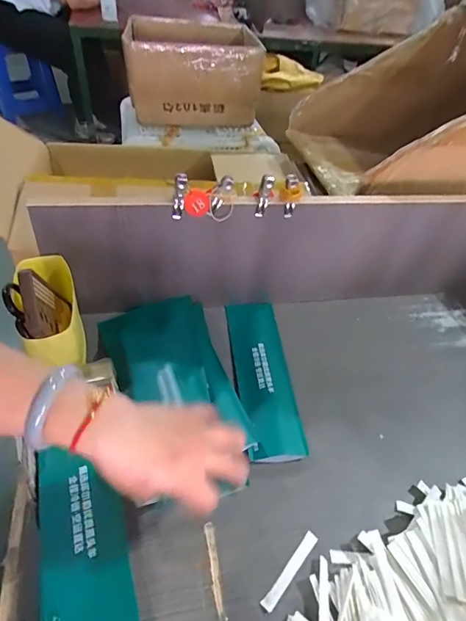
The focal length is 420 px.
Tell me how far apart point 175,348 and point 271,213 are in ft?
0.760

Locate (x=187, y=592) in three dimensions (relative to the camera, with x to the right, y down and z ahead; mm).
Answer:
(-47, 285, 424)

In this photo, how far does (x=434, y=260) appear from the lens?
0.719m

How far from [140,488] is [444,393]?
492 mm

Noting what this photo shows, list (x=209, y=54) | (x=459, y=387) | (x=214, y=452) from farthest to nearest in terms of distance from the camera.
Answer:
1. (x=209, y=54)
2. (x=459, y=387)
3. (x=214, y=452)

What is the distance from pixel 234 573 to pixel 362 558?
0.140 meters

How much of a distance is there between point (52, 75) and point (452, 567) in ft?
8.814

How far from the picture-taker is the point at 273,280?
0.690 metres

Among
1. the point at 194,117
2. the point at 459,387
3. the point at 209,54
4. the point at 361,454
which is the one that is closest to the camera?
the point at 361,454

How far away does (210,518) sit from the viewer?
0.473 meters

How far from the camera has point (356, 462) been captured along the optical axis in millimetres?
537

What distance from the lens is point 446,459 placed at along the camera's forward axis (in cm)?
55.5

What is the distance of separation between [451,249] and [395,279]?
0.334 ft

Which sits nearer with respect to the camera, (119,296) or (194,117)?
(119,296)

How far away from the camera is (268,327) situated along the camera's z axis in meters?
0.687

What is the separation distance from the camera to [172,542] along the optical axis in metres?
0.453

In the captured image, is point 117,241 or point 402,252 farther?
point 402,252

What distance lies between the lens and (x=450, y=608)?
0.416 m

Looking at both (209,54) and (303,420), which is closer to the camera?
(303,420)

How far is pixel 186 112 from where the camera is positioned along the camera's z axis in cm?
110.6

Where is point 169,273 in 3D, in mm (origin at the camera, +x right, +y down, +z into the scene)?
(-98, -57, 647)

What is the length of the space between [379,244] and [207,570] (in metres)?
0.519

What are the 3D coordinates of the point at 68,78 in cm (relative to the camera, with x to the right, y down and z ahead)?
(-88.6, -125.5, 225.9)
